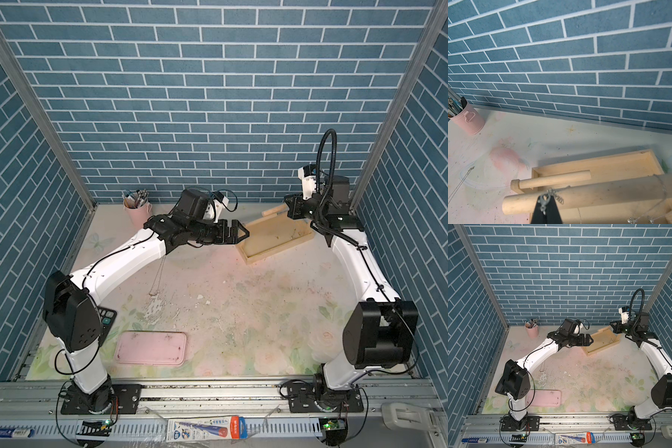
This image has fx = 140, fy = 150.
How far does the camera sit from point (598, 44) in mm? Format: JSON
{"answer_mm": 331}
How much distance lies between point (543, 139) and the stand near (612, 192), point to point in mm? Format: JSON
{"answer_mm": 375}
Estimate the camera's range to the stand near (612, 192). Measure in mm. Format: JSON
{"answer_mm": 139}
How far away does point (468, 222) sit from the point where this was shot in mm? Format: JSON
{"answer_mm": 373}
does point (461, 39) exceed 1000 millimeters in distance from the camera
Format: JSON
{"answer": false}
